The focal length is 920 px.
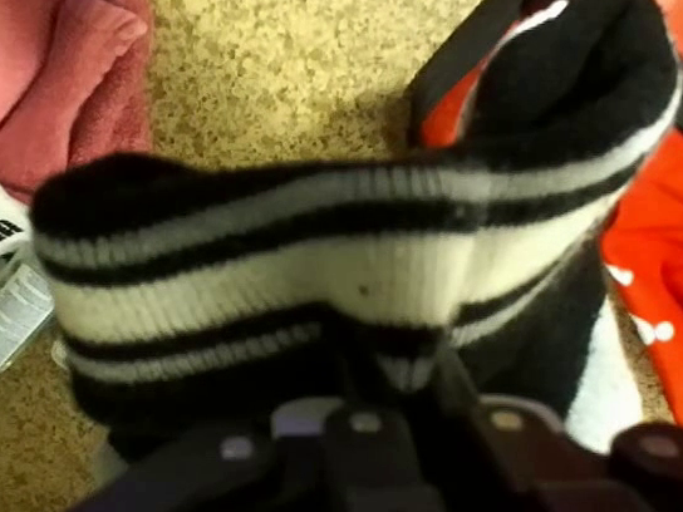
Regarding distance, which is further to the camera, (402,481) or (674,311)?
(674,311)

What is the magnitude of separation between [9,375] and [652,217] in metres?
0.367

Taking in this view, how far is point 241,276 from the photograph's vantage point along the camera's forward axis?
0.461ft

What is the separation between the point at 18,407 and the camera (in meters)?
0.547

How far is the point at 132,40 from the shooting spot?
0.457 m

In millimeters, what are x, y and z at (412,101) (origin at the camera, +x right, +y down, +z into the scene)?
(34, -78, 478)

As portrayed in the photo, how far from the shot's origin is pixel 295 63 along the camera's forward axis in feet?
1.596

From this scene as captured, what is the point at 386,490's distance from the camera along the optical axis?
105 mm

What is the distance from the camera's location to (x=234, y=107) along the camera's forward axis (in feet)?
1.620

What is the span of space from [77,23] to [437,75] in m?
0.178

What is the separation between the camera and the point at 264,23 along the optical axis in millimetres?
481

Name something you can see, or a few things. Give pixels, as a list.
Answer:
- clear bottle [1, 324]

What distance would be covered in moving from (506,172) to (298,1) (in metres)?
0.366

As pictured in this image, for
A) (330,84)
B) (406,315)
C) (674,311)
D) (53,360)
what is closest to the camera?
(406,315)

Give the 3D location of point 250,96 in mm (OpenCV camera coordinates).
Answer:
(-49, -85, 492)

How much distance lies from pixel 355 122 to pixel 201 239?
366 mm

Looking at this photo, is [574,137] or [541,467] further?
[574,137]

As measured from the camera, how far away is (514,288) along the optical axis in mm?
153
